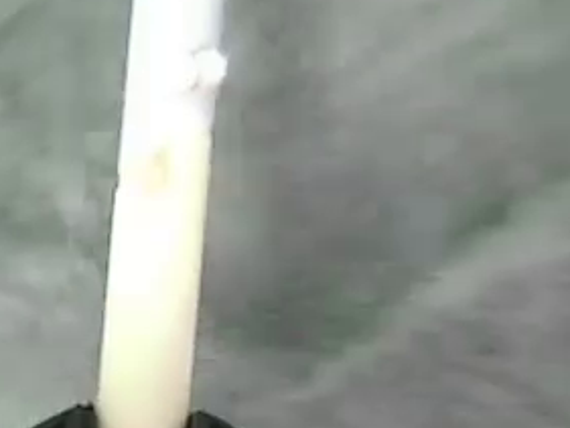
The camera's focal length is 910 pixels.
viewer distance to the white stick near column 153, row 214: 125mm.
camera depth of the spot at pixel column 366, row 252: 166mm.
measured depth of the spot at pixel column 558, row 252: 170mm.
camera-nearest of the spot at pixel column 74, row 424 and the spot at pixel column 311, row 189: The spot at pixel column 74, row 424.
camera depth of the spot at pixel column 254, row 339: 166mm.
